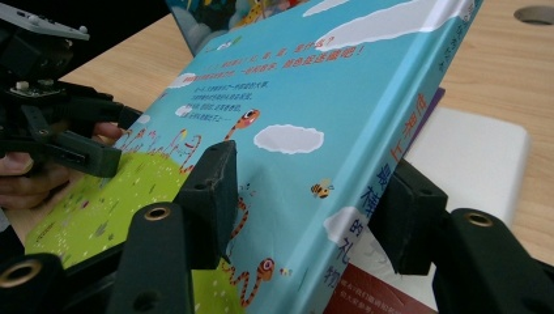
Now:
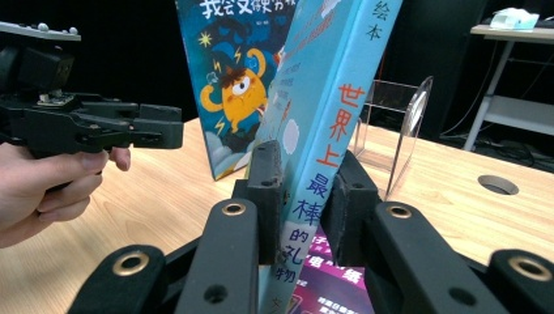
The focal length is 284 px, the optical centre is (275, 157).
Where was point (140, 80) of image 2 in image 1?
out of view
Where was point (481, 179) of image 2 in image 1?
[519, 14]
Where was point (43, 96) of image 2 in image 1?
moved
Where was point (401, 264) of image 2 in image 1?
on the gripper
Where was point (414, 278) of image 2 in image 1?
on the gripper
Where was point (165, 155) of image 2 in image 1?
[148, 50]
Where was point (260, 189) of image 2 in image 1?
on the gripper
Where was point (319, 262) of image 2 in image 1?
hidden
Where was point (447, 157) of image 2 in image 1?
out of view
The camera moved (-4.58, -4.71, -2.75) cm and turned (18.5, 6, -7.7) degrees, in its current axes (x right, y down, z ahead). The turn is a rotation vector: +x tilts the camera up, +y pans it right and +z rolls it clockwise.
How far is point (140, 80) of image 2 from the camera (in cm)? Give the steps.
Same point in image 1: out of view, so can't triangulate
Estimated depth: about 115.1 cm
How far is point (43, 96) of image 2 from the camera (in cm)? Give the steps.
Same point in image 1: it moved, so can't triangulate
Estimated depth: about 21.6 cm
